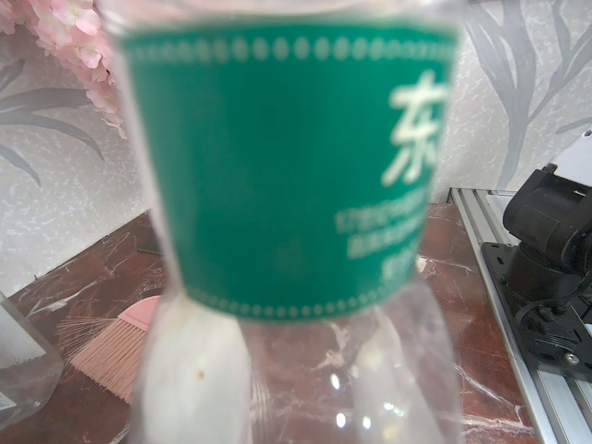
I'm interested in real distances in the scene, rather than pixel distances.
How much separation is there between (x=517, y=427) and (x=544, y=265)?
16.1 centimetres

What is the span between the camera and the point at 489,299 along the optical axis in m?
0.330

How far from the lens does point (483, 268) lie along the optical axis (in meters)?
0.373

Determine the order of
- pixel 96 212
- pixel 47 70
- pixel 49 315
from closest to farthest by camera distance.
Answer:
pixel 49 315, pixel 47 70, pixel 96 212

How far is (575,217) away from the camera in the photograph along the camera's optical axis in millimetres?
229

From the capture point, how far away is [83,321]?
1.180ft

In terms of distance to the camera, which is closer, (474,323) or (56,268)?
(474,323)

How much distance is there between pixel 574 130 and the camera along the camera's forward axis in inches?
18.52

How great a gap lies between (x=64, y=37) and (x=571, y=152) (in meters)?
0.550

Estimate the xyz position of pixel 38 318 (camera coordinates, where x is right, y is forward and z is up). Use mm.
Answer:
(-379, 371, -133)

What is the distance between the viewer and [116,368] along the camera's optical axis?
0.949 feet

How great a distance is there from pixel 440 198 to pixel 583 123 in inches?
10.63

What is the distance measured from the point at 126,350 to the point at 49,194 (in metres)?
0.377

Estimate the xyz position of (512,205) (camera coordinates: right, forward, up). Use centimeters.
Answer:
(24.7, 27.8, 1.7)

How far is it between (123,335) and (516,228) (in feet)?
1.608

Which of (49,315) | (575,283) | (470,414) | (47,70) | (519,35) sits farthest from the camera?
(47,70)

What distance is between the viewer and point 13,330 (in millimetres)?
249

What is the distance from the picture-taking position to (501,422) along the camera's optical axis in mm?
222

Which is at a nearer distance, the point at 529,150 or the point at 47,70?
the point at 47,70

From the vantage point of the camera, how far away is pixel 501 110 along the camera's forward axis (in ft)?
1.610

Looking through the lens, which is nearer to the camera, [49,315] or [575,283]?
[575,283]

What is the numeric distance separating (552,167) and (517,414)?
233 mm

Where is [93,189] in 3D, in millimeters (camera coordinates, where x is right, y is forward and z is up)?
(-447, 556, 67)
